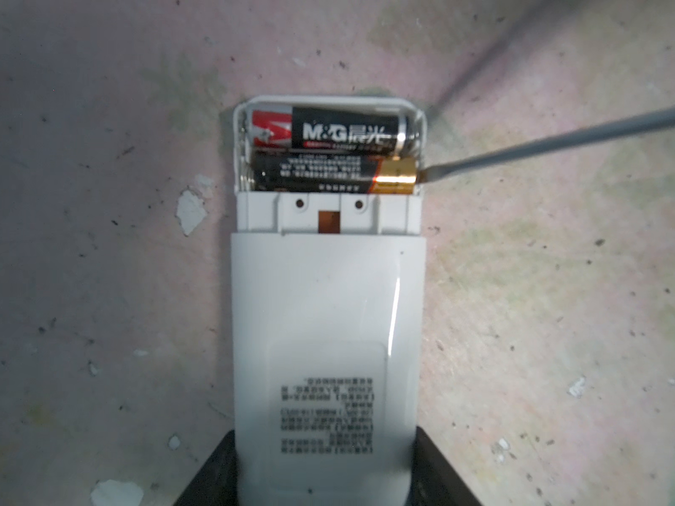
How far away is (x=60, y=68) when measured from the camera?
0.284ft

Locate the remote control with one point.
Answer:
[325, 328]

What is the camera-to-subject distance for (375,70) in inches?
3.57

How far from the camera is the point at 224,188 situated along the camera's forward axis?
0.089 m

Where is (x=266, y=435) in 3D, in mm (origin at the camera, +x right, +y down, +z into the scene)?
(-19, 46, 72)

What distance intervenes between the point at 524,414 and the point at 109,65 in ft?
0.553

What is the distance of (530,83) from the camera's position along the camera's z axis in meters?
0.093

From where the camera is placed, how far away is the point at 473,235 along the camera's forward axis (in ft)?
0.305

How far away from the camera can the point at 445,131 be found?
92 millimetres

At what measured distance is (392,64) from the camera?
9.1 centimetres

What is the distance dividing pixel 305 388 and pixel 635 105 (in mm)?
125

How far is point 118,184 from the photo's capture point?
0.088 m

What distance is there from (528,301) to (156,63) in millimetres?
136

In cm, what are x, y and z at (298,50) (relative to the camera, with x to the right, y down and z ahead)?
(-1.2, -5.6, 8.9)

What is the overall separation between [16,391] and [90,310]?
0.039m
